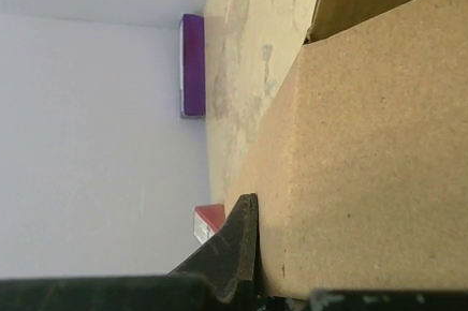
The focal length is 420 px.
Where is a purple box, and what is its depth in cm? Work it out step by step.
Pixel: (191, 27)
Edges: (191, 14), (193, 117)
Size in the image = sqrt((193 - 191)^2 + (117 - 14)^2) = 103 px
True size ≈ 19.0 cm
Distance = focal length * true size / size in the image = 420 * 19.0 / 103 = 77.5 cm
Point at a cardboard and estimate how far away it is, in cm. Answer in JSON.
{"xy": [390, 168], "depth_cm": 7.1}
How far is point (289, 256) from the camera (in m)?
0.08
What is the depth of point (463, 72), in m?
0.07
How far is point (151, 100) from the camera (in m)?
0.80
